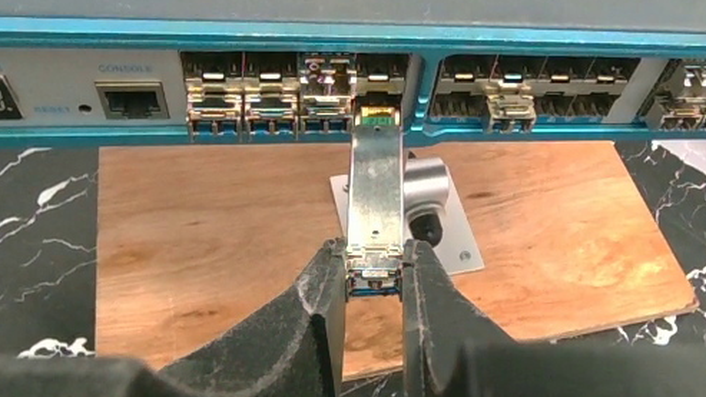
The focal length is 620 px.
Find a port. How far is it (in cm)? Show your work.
Pixel: (135, 102)
Opposite edges: (100, 101), (163, 101)
Apparent span = 163 - 100 = 63 px
Physical span ≈ 1.6 cm
Distance = focal length * physical span / apparent span = 620 * 1.6 / 63 = 15.7 cm
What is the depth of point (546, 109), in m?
0.190
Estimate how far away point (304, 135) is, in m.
0.173
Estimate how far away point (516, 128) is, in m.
0.182
